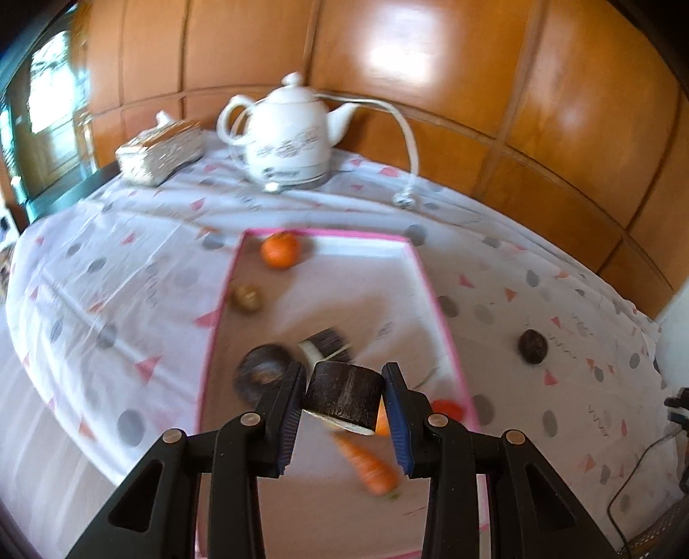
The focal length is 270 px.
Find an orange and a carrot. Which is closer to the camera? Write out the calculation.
Orange: at (280, 250), depth ≈ 25.3 cm
Carrot: at (371, 466), depth ≈ 14.5 cm
Comparison: 14.5 < 25.3
Closer to the camera: carrot
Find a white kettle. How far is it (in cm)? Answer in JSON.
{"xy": [288, 137], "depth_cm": 33.2}
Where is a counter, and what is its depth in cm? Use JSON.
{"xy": [128, 267], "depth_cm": 24.7}
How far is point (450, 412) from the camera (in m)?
0.167
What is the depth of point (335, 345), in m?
0.182
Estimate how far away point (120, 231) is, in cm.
28.8
